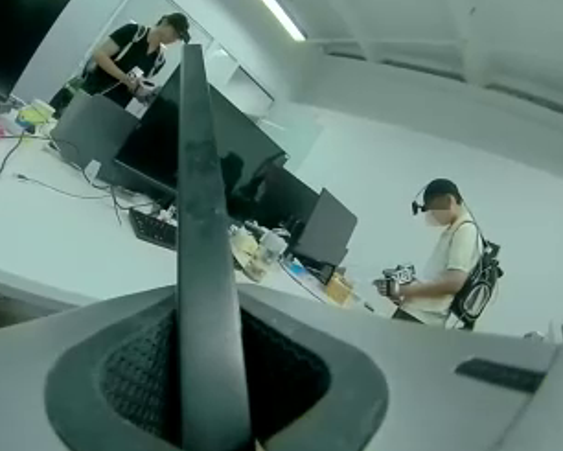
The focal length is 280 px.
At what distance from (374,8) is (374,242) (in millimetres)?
2577

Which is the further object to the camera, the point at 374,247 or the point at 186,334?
the point at 374,247

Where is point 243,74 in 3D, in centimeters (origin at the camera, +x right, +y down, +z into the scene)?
(-43.5, -204.0, 340.0)

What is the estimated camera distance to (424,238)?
2.882 meters

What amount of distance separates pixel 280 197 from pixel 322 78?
120.86 inches

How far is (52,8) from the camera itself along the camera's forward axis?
347 millimetres

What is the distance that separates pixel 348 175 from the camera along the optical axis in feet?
11.055

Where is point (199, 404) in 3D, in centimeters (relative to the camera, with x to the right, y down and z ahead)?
(-1.9, 5.0, 7.1)

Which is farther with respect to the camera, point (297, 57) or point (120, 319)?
point (297, 57)

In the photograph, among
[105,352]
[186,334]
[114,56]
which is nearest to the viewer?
[105,352]

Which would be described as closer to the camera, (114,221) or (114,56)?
(114,221)

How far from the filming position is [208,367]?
3.04 inches

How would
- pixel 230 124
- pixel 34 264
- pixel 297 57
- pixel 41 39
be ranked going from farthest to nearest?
pixel 297 57
pixel 230 124
pixel 41 39
pixel 34 264

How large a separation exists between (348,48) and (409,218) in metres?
2.550

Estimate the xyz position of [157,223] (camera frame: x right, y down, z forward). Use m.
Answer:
(-0.343, 0.006, 0.735)

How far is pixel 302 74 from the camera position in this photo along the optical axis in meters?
4.015

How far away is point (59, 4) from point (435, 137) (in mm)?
3550

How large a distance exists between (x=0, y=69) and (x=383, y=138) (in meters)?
3.562

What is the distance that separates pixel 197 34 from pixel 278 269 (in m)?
2.916

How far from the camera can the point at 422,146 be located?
3094 millimetres

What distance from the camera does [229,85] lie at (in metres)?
3.349

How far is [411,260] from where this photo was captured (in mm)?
2885

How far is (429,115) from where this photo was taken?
312.2 cm
